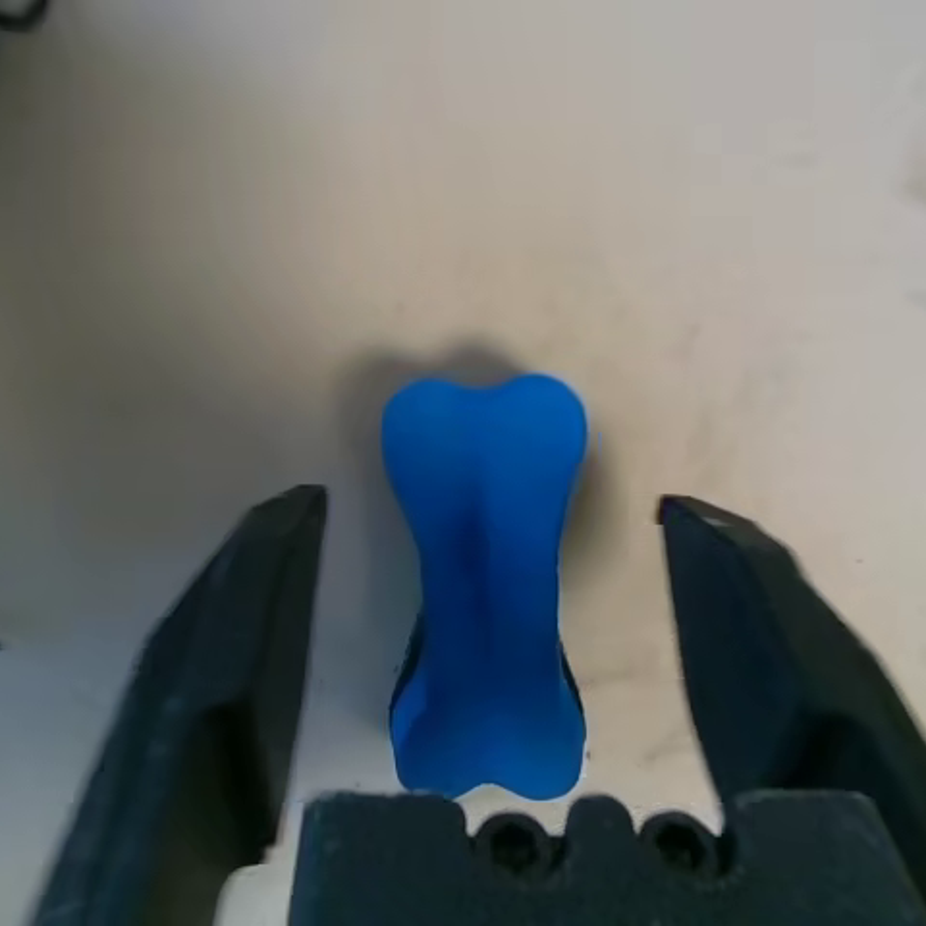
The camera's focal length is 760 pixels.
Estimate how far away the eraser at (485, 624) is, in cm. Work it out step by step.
Physical size ≈ 5.9 cm
Endpoints: (485, 386), (485, 784)
Apparent size = 784 − 386 = 398 px
Depth = focal length × physical size / apparent size = 760 × 5.9 / 398 = 11.3 cm
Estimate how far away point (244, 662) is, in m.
0.074
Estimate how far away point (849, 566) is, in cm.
13.4
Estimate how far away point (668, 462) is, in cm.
13.3
